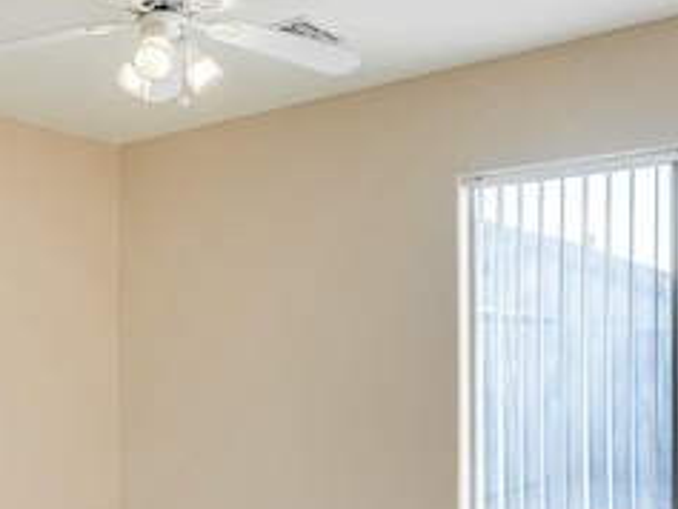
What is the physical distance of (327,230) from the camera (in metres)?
3.84

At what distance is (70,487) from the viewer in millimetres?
4139

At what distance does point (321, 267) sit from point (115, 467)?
68.7 inches

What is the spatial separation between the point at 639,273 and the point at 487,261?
1.92 ft

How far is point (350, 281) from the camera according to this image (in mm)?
3751

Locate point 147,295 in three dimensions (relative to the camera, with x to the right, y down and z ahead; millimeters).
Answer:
(-1071, 235, 4436)

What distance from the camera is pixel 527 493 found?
3.29 m

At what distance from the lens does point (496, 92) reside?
3463mm

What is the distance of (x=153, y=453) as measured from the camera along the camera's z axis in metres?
4.32

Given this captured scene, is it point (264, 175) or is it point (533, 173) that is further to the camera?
point (264, 175)

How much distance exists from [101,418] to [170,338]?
0.63 meters

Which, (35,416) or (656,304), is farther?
(35,416)

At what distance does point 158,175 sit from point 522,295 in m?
2.09

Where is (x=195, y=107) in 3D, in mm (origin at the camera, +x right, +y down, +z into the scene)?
(-713, -700, 4032)

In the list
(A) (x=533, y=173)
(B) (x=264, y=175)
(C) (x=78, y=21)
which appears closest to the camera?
(C) (x=78, y=21)

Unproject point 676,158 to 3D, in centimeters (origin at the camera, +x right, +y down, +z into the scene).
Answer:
(115, -31, 312)

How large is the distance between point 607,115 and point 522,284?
2.26 ft

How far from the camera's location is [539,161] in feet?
11.0

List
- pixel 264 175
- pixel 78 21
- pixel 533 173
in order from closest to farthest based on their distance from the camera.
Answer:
pixel 78 21
pixel 533 173
pixel 264 175

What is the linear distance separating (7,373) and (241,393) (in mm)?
1181

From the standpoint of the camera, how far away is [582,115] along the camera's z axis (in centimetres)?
327

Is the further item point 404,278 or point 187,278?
point 187,278

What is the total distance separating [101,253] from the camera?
4489mm
